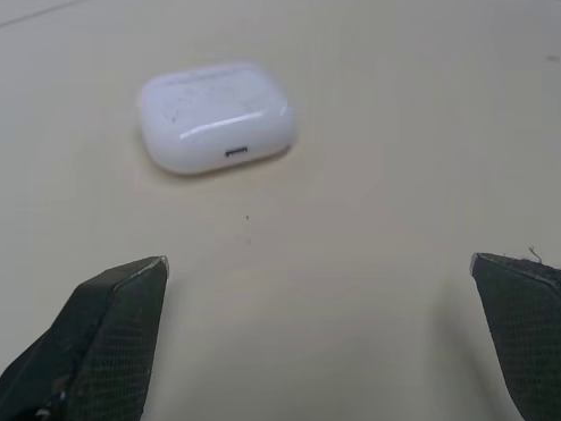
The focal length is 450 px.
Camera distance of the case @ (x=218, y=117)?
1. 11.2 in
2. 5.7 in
2
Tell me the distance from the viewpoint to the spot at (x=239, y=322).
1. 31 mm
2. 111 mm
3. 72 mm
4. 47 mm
2
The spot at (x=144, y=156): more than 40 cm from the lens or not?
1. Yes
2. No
2
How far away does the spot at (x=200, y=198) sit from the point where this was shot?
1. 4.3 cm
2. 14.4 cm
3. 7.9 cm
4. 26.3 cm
2
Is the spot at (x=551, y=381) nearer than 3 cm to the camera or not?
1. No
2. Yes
1
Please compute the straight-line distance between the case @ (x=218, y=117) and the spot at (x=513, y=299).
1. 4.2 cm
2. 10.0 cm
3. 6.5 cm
2
